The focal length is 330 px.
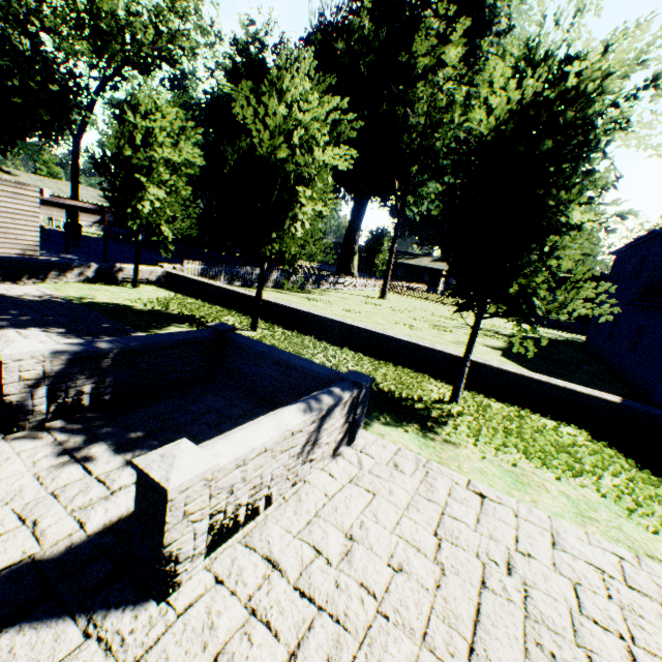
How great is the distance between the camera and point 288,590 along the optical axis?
9.25 ft

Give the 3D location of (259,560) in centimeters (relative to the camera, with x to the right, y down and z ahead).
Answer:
(-66, 210, 304)

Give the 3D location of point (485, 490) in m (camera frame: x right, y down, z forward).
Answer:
(2.20, 2.28, 4.71)

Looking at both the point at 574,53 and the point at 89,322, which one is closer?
the point at 574,53

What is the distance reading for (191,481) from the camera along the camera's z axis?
2.43 metres

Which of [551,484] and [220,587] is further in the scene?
[551,484]

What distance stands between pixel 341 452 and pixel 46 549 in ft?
11.1

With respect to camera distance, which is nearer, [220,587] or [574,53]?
[220,587]

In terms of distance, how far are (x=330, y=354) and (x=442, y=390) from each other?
10.8ft

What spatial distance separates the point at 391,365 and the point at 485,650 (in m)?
7.24

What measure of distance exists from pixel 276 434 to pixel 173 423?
2.39 metres

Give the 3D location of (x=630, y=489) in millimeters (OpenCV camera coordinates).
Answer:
(4845, 2569, 5355)

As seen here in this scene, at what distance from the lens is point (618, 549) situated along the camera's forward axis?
4.04 metres

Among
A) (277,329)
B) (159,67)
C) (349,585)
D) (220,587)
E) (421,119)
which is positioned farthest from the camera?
(159,67)

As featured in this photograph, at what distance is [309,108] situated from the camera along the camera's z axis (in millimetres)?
8945

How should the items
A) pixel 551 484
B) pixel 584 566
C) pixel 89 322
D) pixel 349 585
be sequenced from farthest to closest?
pixel 89 322
pixel 551 484
pixel 584 566
pixel 349 585

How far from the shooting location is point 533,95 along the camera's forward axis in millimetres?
6039

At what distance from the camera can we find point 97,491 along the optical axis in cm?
345

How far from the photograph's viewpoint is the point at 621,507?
16.1ft

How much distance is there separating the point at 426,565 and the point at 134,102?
16.2 meters

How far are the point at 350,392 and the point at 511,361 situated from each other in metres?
11.7

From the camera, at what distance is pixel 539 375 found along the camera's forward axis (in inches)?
338

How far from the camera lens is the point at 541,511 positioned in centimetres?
449
